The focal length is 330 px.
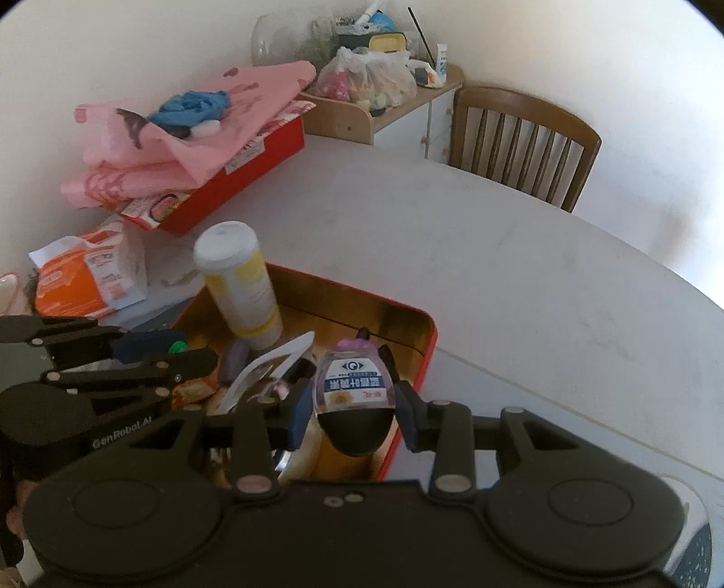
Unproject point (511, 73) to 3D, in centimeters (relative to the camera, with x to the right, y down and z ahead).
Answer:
(46.9, -70.5, 74.3)

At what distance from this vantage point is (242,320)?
0.243m

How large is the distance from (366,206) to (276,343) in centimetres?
22.4

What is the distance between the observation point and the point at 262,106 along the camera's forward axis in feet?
1.159

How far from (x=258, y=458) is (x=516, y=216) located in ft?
1.435

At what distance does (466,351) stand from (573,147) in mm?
856

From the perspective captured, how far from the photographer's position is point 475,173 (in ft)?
3.247

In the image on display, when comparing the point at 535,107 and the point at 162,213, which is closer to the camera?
the point at 162,213

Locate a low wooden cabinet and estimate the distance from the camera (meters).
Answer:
(389, 116), 0.559 meters

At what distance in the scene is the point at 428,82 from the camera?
704 mm

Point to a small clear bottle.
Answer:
(355,385)

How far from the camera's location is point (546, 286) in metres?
0.324

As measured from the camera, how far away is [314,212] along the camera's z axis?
16.29 inches

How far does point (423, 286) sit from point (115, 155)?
0.383 meters

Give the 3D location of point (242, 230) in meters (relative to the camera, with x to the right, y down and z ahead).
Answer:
(-0.074, -0.052, 0.213)

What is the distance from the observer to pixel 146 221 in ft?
0.880

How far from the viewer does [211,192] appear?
408mm

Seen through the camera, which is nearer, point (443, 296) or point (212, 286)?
point (212, 286)

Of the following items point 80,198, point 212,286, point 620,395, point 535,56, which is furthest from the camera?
point 535,56
